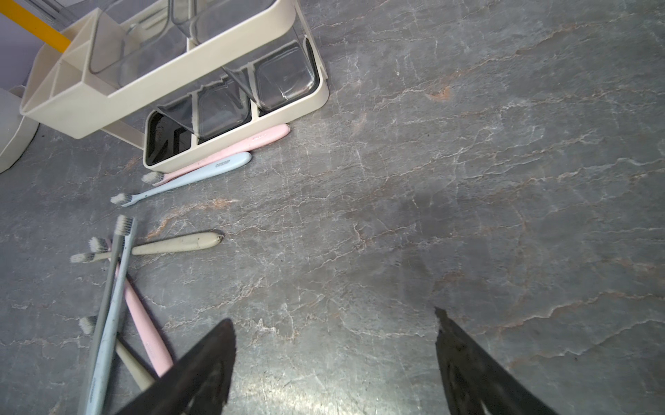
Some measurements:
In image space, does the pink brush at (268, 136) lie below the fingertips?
no
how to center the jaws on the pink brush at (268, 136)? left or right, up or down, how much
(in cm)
7 centimetres to the left, then 4 centimetres up
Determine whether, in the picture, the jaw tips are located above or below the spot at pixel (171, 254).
below
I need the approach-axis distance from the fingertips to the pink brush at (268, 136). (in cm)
19 centimetres
